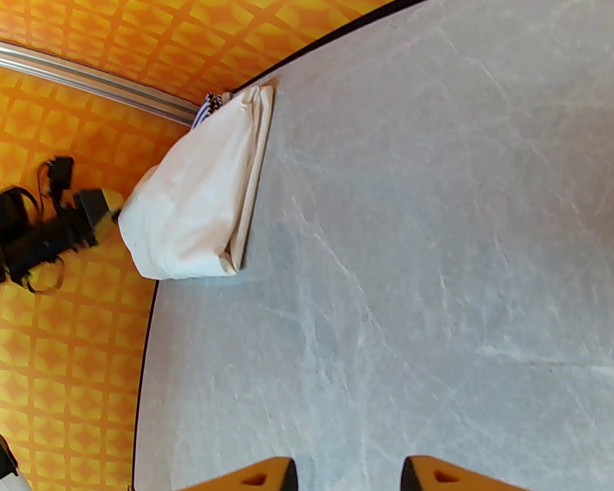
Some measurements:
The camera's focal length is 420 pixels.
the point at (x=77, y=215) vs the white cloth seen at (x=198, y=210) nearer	the white cloth seen at (x=198, y=210)
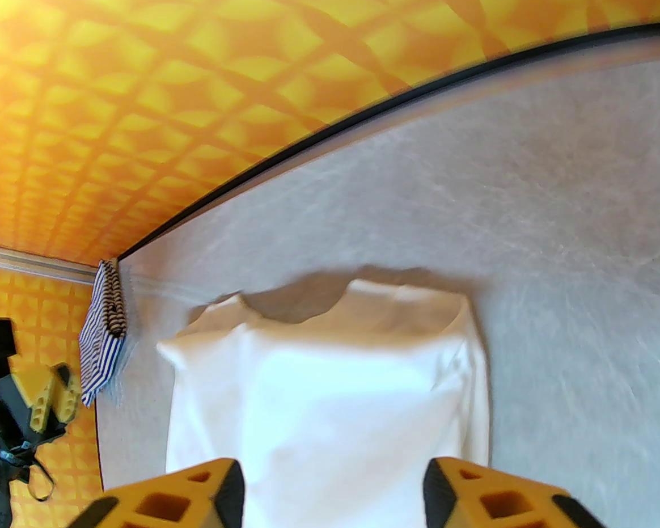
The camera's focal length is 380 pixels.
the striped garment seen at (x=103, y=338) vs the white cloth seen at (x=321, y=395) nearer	the white cloth
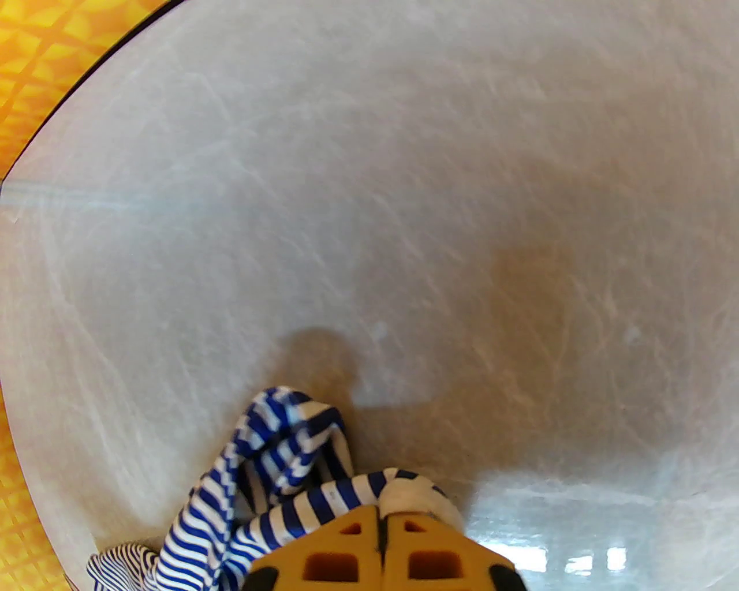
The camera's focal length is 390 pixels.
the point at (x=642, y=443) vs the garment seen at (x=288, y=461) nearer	the point at (x=642, y=443)
